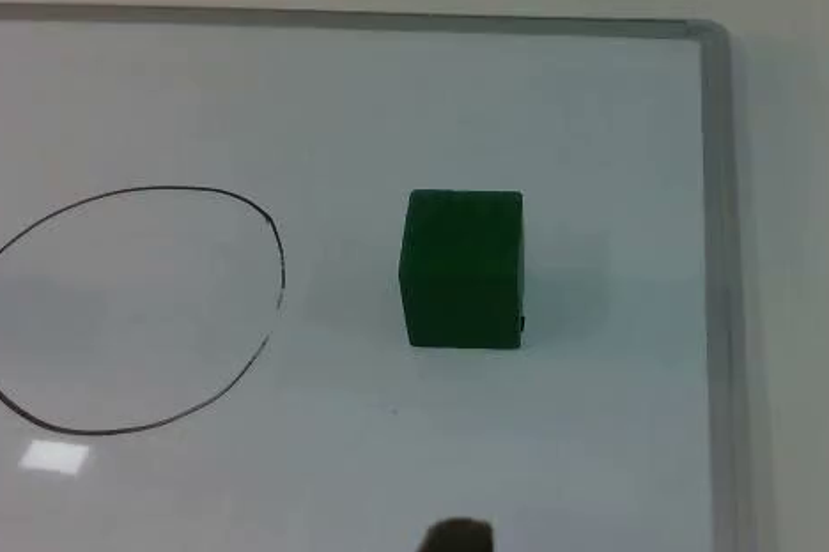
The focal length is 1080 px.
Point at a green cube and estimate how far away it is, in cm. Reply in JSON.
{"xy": [461, 252], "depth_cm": 43.4}
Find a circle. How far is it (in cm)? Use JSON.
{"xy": [126, 310], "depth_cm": 49.0}
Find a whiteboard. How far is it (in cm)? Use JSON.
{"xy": [271, 512], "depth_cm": 42.2}
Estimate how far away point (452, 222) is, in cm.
44.5
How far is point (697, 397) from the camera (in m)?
0.449
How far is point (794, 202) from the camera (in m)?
0.524
